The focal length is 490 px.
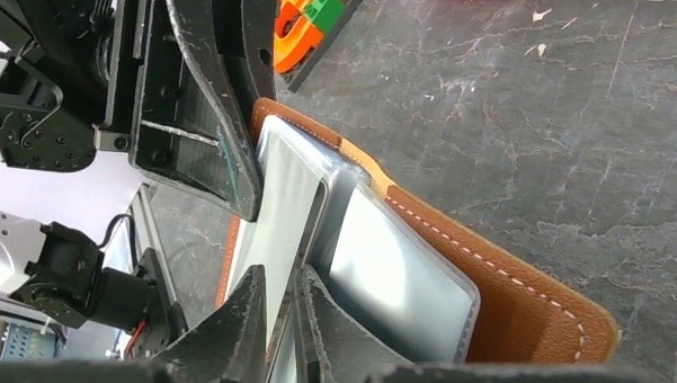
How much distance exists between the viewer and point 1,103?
283 millimetres

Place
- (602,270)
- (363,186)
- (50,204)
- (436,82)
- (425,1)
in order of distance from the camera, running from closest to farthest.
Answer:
(363,186) → (602,270) → (436,82) → (425,1) → (50,204)

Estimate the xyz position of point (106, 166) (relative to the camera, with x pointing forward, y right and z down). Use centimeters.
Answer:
(76.8, -38.3, -4.2)

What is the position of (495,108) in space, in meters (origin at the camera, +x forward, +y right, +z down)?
(0.290, 0.087, -0.046)

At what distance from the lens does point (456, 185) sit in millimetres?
287

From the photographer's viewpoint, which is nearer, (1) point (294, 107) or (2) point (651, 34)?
(2) point (651, 34)

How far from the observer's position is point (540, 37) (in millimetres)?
289

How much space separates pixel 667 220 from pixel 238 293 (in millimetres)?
174

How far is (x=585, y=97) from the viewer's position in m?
0.251

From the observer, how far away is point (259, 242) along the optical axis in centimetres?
17.8

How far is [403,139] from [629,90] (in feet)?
0.442

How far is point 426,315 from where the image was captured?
4.50 inches

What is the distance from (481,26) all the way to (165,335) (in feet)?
1.301

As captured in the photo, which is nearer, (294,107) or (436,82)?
(436,82)

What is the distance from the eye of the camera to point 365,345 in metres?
0.085

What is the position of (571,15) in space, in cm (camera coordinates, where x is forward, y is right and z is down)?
(27.9, 12.3, -9.3)

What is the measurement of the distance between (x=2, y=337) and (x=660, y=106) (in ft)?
2.929

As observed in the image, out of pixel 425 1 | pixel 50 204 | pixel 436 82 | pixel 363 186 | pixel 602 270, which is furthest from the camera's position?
pixel 50 204

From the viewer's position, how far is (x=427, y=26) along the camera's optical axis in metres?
0.374

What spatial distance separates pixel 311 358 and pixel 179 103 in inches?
6.89

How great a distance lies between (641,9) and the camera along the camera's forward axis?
0.820 ft

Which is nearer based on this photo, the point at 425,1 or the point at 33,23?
the point at 33,23

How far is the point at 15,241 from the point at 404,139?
37.1cm
